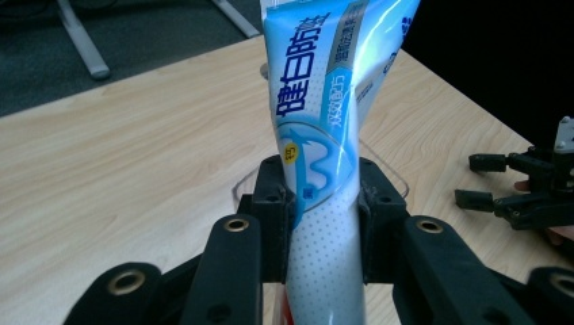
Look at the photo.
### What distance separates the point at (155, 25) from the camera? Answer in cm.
Depth: 143.7cm.

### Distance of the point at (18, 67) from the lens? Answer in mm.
Estimated at 1145mm.

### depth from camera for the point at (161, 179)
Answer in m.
The point at (161, 179) sits about 0.310m away.

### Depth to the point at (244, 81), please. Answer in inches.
Close to 16.3in.

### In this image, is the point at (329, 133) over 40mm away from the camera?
yes

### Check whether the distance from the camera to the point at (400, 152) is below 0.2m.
no

